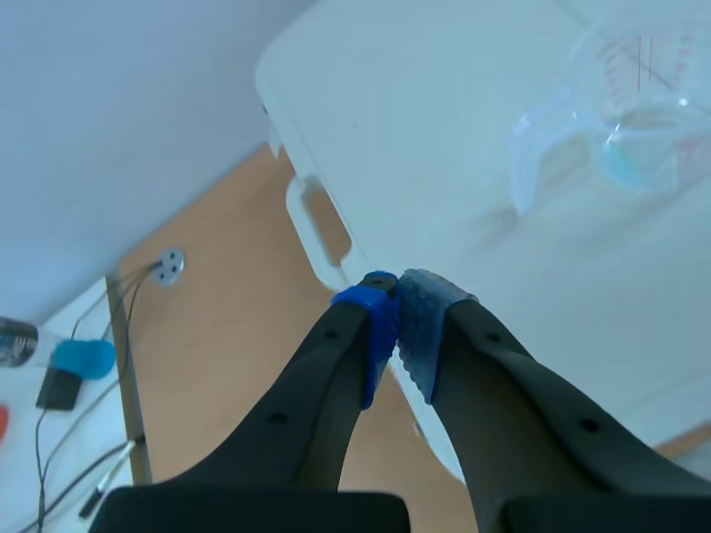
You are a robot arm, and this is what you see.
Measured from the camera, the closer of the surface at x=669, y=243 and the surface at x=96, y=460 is the surface at x=669, y=243.
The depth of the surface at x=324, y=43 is 48.1 cm.
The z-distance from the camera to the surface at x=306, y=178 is 42.4 cm.
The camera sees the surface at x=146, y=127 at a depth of 68.1 cm.
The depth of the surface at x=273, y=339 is 64.7 cm.
